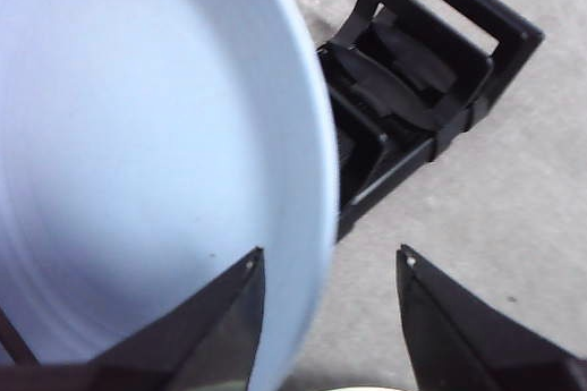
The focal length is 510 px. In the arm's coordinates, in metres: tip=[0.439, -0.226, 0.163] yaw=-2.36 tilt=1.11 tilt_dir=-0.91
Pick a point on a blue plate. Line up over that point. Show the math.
Blue plate: at (129, 115)
Where the gripper would land: (326, 273)
Gap right in the image ≈ -0.070 m
Gap up in the image ≈ 0.073 m
Image right, in the arm's axes = (cos(yaw), sin(yaw)) = (cos(-2.36), sin(-2.36)) = (-0.710, -0.704)
Image up, in the arm's axes = (-sin(yaw), cos(yaw)) = (0.704, -0.710)
Move = gap right · image right + gap up · image up = -0.070 · (-0.710, -0.704) + 0.073 · (0.704, -0.710) = (0.101, -0.003) m
New position = tip + move = (0.439, -0.226) + (0.101, -0.003) = (0.540, -0.229) m
Distance to move = √(0.101² + (-0.003)²) = 0.101 m
Lined up to begin with (within 0.02 m)? 0.101 ≥ 0.02, so no
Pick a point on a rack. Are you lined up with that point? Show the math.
Rack: at (435, 69)
Where the gripper would land: (326, 273)
Gap right in the image ≈ 0.100 m
Gap up in the image ≈ 0.225 m
Image right, in the arm's axes = (cos(yaw), sin(yaw)) = (cos(-2.36), sin(-2.36)) = (-0.710, -0.704)
Image up, in the arm's axes = (-sin(yaw), cos(yaw)) = (0.704, -0.710)
Move = gap right · image right + gap up · image up = 0.100 · (-0.710, -0.704) + 0.225 · (0.704, -0.710) = (0.087, -0.230) m
New position = tip + move = (0.439, -0.226) + (0.087, -0.230) = (0.526, -0.456) m
Distance to move = √(0.087² + (-0.230)²) = 0.246 m
Lined up (within 0.02 m)? 0.246 ≥ 0.02, so no
